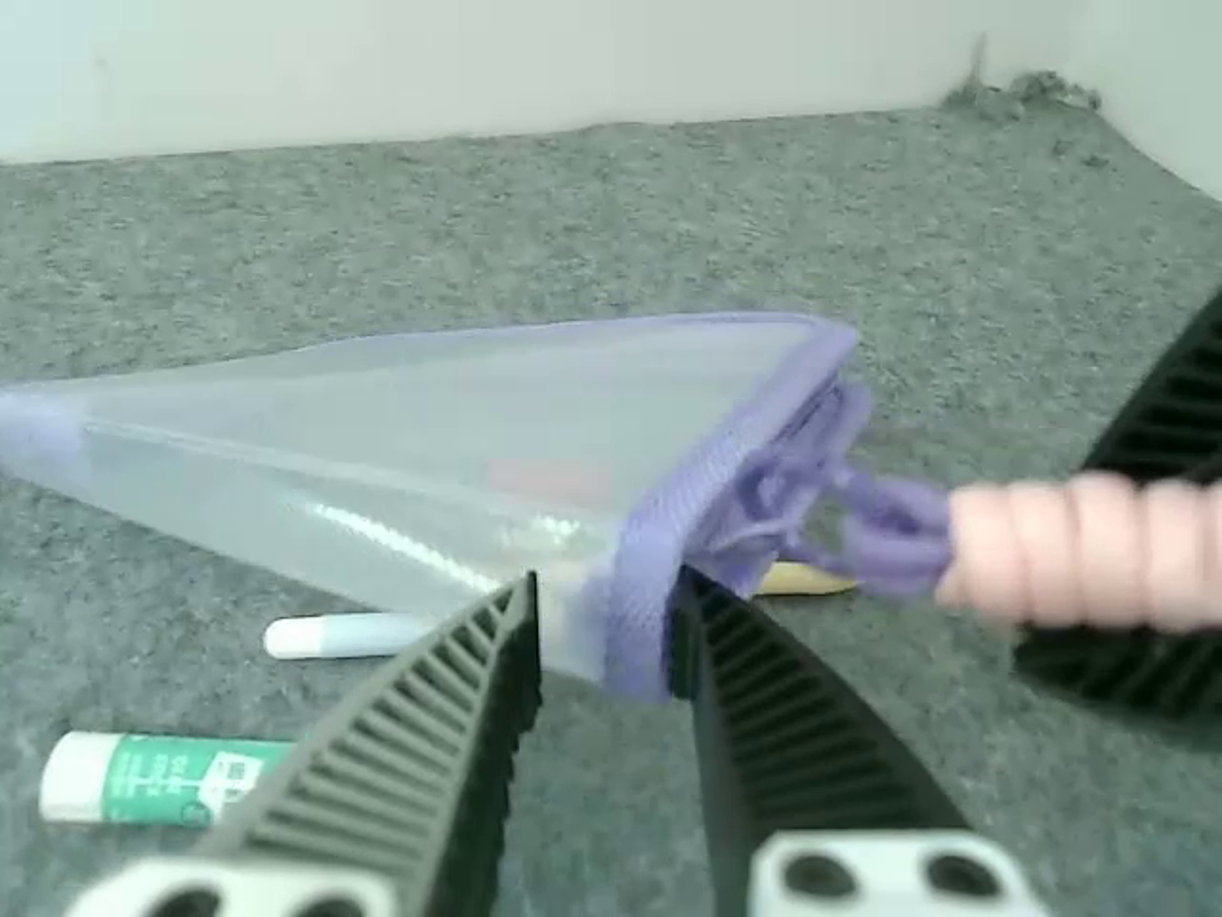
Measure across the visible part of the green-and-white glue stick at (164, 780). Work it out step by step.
Actual span ≈ 1.9 cm
Edges: (163, 823), (166, 735)
Span in pixels = √((166 - 163)² + (823 - 735)²) = 88 px
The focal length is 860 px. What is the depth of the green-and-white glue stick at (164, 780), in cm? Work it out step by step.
Distance from the camera = focal length × actual span / span in pixels = 860 × 1.9 / 88 = 18.6 cm
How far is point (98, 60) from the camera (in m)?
0.37
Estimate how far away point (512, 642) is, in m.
0.11
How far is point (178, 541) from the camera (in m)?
0.26
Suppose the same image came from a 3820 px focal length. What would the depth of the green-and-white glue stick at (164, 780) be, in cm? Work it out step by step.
Distance from the camera = focal length × actual span / span in pixels = 3820 × 1.9 / 88 = 82.5 cm
